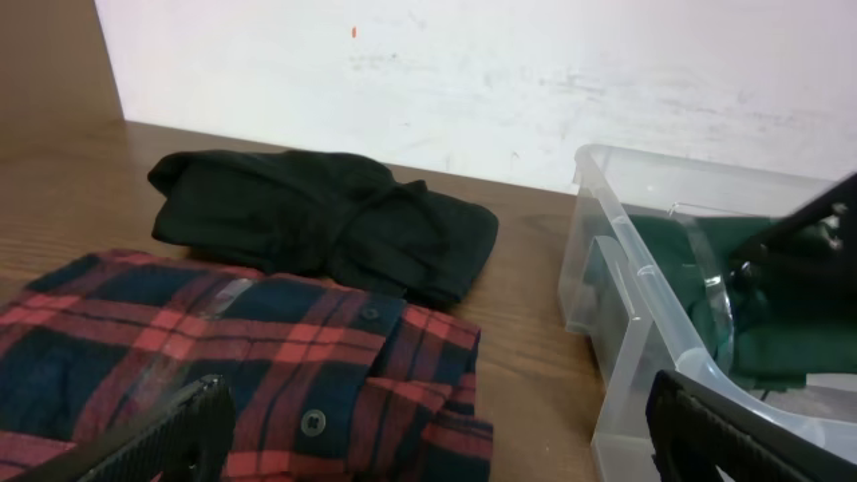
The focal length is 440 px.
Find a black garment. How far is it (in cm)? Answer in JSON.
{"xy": [322, 220], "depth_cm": 34.8}
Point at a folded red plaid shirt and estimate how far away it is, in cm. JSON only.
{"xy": [201, 350], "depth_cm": 22.1}
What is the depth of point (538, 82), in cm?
53.7
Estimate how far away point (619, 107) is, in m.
0.536
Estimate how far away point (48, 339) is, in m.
0.222
